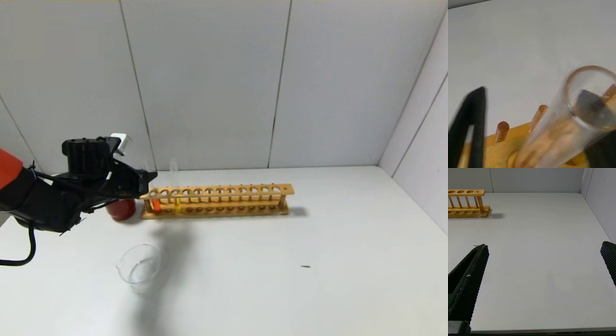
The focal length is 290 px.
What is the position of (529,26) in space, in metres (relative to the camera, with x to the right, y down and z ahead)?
(-0.004, -0.062, 0.325)

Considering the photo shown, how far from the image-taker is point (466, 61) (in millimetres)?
290

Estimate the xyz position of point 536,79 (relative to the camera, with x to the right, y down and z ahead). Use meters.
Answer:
(0.003, -0.004, 0.294)

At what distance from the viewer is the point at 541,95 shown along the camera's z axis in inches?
11.23

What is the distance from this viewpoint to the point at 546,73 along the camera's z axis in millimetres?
299

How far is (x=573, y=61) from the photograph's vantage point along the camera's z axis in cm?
31.3

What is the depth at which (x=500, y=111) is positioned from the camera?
0.885 ft

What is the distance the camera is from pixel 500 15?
0.326 metres

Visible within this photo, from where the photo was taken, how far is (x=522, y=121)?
0.881 feet

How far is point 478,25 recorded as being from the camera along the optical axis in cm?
31.4

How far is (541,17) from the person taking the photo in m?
0.334

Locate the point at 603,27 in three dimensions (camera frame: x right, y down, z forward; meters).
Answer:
(0.080, -0.063, 0.343)
